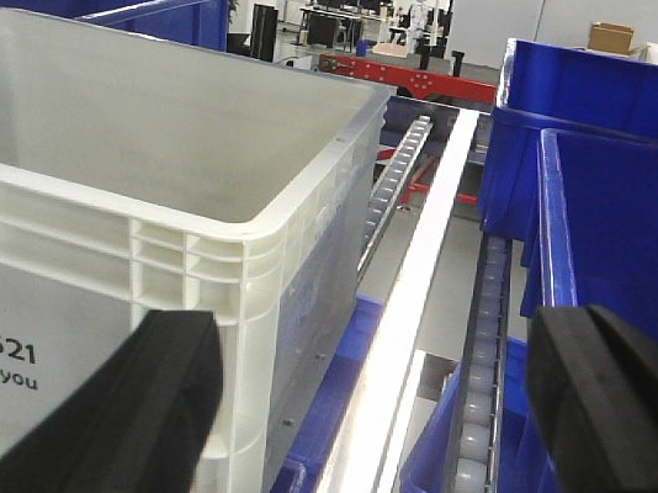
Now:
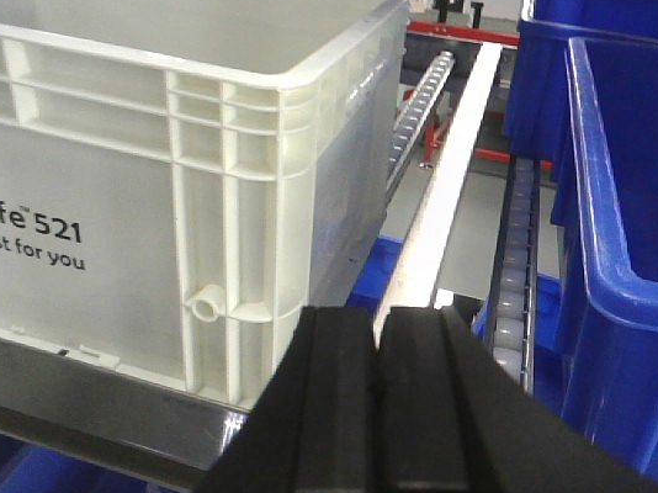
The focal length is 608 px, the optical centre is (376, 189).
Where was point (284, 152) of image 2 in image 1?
[246, 297]
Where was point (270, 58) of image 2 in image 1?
[245, 147]
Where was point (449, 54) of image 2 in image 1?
[427, 119]
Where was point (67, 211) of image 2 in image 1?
[21, 333]
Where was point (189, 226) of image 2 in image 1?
hidden
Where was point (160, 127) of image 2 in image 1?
[122, 266]
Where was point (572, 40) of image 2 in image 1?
[544, 132]
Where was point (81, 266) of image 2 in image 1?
[34, 386]
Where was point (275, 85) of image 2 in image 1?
[240, 238]
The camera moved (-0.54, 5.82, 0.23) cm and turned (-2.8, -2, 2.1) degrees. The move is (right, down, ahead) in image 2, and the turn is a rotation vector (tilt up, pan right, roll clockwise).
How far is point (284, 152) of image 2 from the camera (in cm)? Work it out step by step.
Same point in image 1: (246, 297)
Lens distortion: small
Corrected for the turn = (246, 297) rotated by (2.8, 2, -2.1) degrees = (272, 270)
Parallax in y = 270 - 152 = 118 px
Pixels from centre = 270 - 189 = 81 px
Depth = (focal length · move down - pixels from centre · move ahead) / parallax = (608 · 5.82 - 81 · 0.23) / 118 = (3538.56 - 18.63) / 118 = 3519.93 / 118 = 29.8 cm
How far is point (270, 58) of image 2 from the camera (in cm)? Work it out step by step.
Same point in image 1: (245, 147)
Lens distortion: small
Corrected for the turn = (245, 147) rotated by (2.8, 2, -2.1) degrees = (265, 122)
Parallax in y = 122 - 58 = 64 px
Pixels from centre = 122 - 189 = -67 px
Depth = (focal length · move down - pixels from centre · move ahead) / parallax = (608 · 5.82 - (-67) · 0.23) / 64 = (3538.56 - (-15.41)) / 64 = 3553.97 / 64 = 55.5 cm
